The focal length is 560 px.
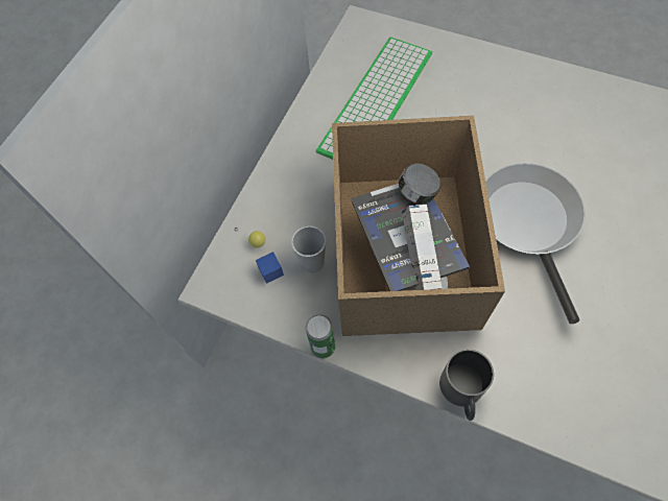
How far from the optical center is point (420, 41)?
158.5cm

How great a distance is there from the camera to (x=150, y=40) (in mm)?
1133

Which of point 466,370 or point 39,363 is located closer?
point 466,370

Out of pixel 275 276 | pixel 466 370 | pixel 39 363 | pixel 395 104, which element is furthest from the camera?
pixel 39 363

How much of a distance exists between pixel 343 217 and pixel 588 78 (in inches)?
30.32

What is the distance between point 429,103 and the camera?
1485 millimetres

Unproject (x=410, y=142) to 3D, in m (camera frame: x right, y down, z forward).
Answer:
(0.170, -0.239, 1.248)

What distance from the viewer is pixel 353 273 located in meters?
1.276

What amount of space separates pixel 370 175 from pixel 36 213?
5.481 ft

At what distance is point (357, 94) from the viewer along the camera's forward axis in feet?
4.884

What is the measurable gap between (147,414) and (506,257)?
1.373 metres

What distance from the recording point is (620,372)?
3.791 feet

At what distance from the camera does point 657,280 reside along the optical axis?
48.80 inches

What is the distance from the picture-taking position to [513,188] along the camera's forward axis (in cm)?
135.5

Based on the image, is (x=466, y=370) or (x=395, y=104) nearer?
(x=466, y=370)

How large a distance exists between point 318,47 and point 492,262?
1.965 metres

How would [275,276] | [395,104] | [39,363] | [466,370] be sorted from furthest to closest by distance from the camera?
[39,363]
[395,104]
[275,276]
[466,370]

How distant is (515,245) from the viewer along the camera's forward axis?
1288 mm

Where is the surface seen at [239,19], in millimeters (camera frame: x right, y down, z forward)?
(-240, -586, 1429)

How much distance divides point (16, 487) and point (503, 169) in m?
1.851

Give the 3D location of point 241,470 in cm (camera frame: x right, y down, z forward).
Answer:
(-30.8, 73.2, 187.8)

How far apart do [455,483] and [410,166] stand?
116.2 cm
